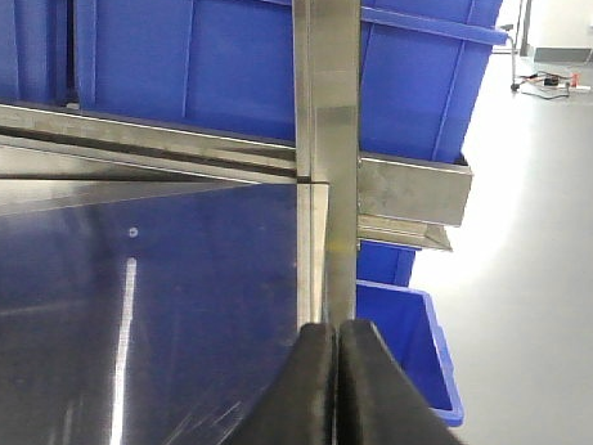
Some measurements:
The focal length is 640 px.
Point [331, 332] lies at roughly 118 millimeters from the camera.
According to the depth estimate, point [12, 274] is 492 millimeters from the camera.
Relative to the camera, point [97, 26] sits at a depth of 705 millimeters.
